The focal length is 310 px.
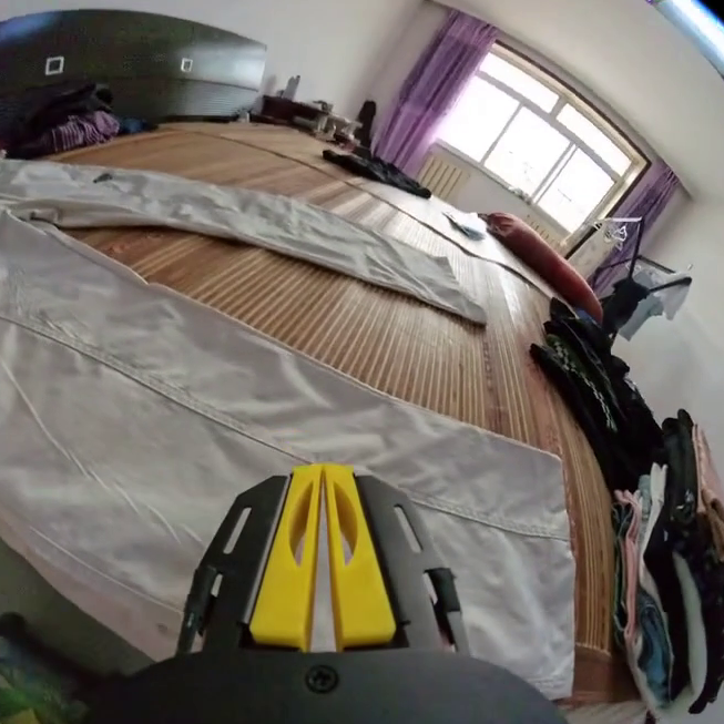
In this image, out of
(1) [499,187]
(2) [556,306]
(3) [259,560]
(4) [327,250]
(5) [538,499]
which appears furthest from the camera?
(1) [499,187]

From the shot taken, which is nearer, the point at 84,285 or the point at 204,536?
the point at 204,536

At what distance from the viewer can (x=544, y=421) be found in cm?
50.1

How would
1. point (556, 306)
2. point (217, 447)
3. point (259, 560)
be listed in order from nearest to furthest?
point (259, 560) → point (217, 447) → point (556, 306)

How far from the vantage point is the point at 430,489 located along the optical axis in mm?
313

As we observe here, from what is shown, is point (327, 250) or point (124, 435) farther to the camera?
point (327, 250)

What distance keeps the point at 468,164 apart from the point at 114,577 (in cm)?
454.4

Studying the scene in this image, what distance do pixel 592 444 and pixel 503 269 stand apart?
0.739m

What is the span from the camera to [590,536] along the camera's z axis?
35.2 centimetres

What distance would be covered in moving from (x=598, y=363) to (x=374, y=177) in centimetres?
118.0

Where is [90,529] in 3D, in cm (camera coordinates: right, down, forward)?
(-18.9, 10.8, 14.6)

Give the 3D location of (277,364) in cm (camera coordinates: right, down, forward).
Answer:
(-8.9, 0.1, 33.3)

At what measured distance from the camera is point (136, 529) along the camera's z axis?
16.6 centimetres

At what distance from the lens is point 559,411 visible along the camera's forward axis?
0.554 metres

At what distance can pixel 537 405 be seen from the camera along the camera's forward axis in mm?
528

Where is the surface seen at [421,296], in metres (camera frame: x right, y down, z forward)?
(0.118, -0.129, 0.624)

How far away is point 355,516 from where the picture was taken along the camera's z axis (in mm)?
83

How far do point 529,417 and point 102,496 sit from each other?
0.568m

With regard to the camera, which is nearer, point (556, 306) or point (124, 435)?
point (124, 435)

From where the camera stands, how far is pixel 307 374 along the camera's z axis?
0.342 metres

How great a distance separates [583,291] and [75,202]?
193.0 cm

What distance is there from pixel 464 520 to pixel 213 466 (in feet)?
0.845

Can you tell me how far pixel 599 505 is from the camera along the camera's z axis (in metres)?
0.426
